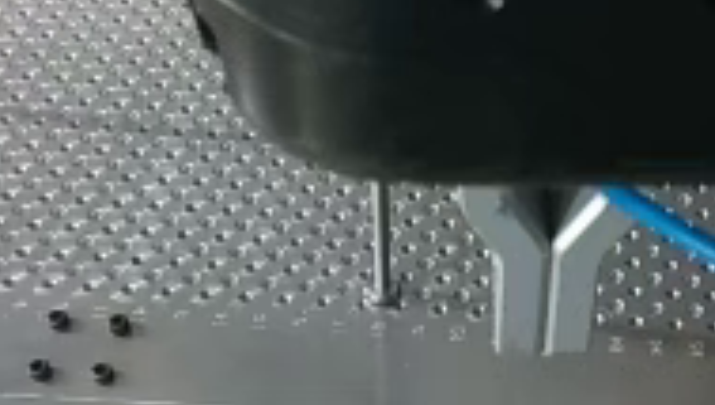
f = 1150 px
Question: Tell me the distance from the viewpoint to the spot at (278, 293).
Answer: Approximately 0.595 metres.

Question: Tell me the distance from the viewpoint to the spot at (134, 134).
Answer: Approximately 0.685 metres.

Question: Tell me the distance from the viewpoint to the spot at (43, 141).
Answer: Approximately 0.682 metres.

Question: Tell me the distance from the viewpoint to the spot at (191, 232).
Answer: Approximately 0.627 metres.

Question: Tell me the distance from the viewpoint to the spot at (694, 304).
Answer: Approximately 0.576 metres.

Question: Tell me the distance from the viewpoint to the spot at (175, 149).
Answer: Approximately 0.675 metres.

